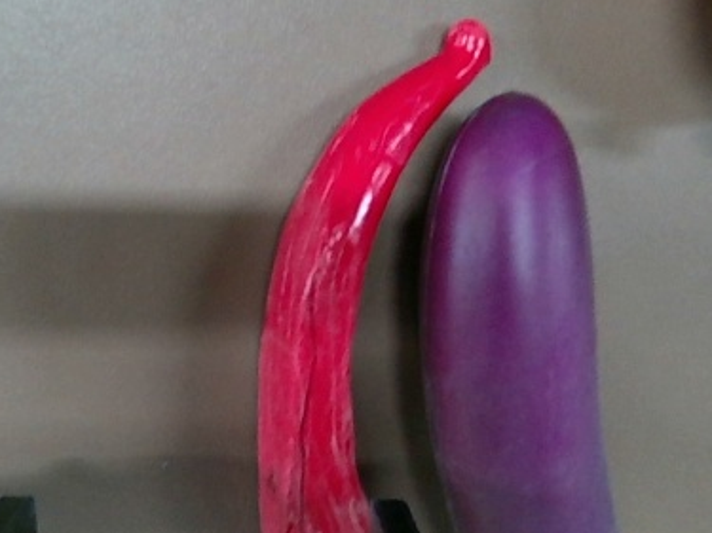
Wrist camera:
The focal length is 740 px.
1. In the camera's view, should the gripper head left or right to get from the chili at (333, 359) to the eggplant at (517, 359)?
right
2. To centre the eggplant at (517, 359), which direction would be counterproductive to pan, left or right?
left
